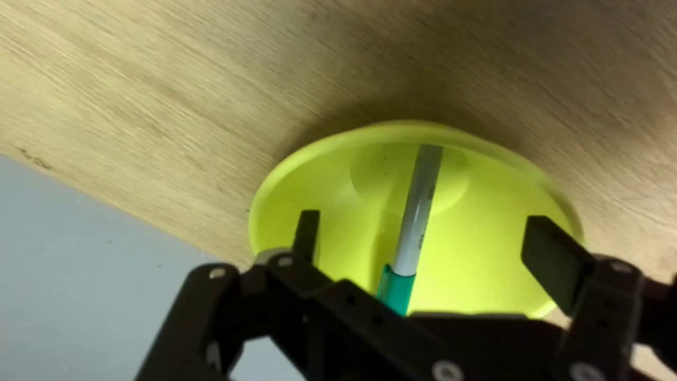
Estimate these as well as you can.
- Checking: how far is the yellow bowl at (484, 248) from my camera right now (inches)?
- Approx. 10 inches
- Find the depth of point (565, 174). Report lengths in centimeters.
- Approx. 23 centimeters
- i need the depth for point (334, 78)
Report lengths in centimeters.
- Approx. 22 centimeters
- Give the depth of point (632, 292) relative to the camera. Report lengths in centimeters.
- Approx. 10 centimeters
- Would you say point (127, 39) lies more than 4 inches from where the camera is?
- Yes
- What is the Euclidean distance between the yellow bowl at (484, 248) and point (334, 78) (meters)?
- Approx. 0.14 meters
